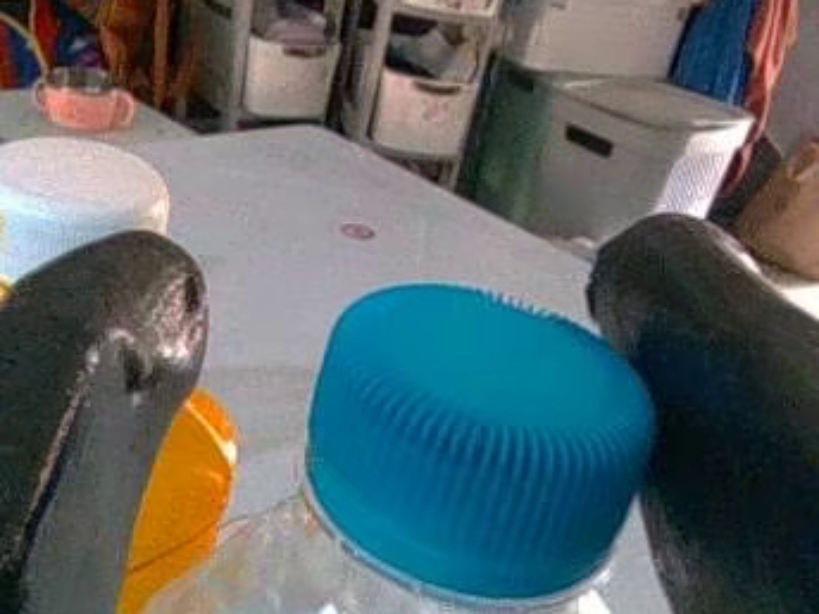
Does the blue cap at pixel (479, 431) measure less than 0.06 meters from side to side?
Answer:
yes
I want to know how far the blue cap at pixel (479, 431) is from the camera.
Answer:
about 7.7 centimeters
